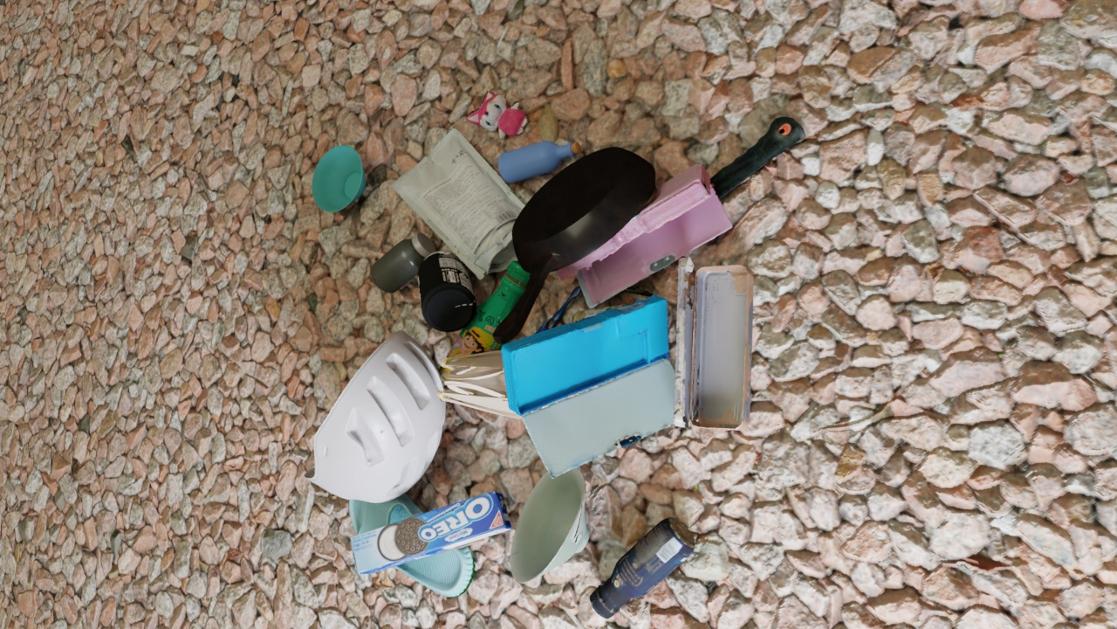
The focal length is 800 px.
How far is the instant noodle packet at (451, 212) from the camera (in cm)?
128.5
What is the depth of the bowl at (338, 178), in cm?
142.9
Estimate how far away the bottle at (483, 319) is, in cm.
121.3
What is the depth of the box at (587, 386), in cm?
102.6
